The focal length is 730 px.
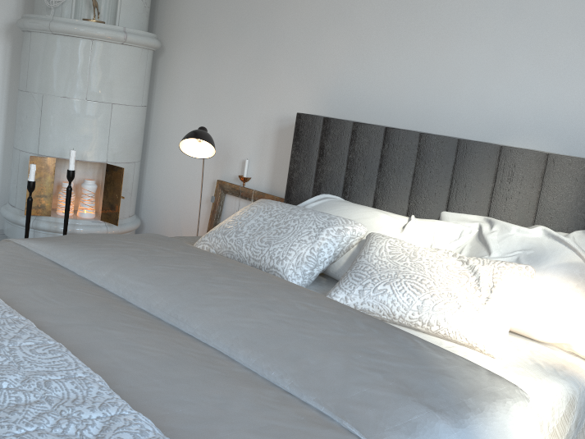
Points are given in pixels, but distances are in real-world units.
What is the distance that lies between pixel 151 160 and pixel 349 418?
319 cm

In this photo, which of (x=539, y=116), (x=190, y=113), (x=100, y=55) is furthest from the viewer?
(x=190, y=113)

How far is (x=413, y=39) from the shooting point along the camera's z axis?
9.71 feet

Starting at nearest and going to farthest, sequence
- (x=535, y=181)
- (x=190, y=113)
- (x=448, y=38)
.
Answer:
(x=535, y=181) < (x=448, y=38) < (x=190, y=113)

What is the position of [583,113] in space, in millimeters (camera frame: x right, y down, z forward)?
(974, -355, 2478)

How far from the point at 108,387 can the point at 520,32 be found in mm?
2040

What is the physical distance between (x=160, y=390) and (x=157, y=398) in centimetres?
3

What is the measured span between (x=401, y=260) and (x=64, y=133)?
2.26 meters

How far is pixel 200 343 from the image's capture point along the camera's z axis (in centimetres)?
163

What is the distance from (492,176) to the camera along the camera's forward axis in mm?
2539

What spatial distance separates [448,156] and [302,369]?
55.3 inches

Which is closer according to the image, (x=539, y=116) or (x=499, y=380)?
(x=499, y=380)

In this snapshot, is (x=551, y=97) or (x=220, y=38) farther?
(x=220, y=38)

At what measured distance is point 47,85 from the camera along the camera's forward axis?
12.1 ft

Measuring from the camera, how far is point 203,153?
122 inches

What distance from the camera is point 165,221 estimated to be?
421 cm

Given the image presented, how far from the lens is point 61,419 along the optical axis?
107 centimetres

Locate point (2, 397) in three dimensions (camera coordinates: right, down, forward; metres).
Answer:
(-0.45, 0.27, 1.11)

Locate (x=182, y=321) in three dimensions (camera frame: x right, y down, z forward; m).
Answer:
(-0.25, 0.24, 1.68)

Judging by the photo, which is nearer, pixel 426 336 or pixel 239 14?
pixel 426 336

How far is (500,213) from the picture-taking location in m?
2.52

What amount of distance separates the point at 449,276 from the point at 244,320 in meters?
0.68

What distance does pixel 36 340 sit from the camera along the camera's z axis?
1.32 metres
